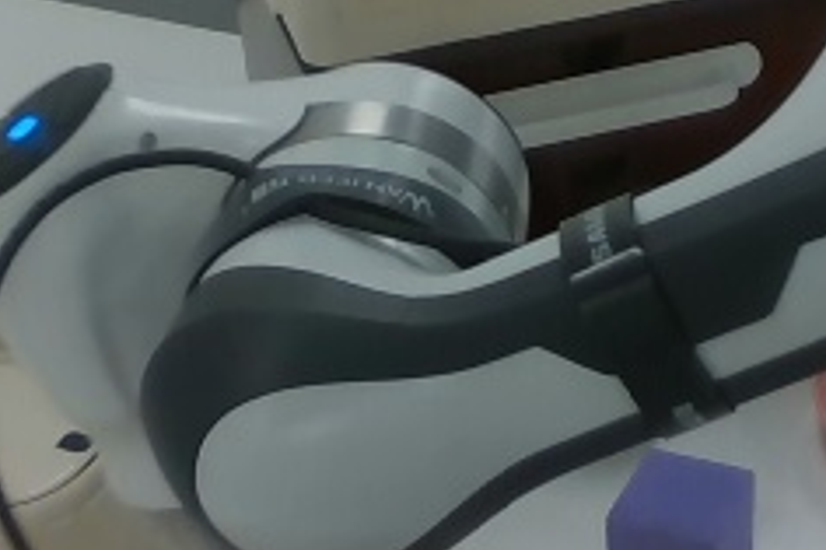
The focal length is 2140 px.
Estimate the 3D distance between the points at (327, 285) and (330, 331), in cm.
1.8
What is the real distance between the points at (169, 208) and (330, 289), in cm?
10.1
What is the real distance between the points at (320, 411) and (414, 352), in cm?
3.0
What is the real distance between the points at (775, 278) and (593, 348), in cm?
5.0
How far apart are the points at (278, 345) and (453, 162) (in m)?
0.100
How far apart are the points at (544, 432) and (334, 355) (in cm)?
6.0
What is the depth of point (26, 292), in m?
0.660
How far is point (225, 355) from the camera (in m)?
0.570
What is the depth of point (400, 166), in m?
0.623
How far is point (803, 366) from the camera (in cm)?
55.9
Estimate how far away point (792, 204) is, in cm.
53.4
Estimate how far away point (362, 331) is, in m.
0.561
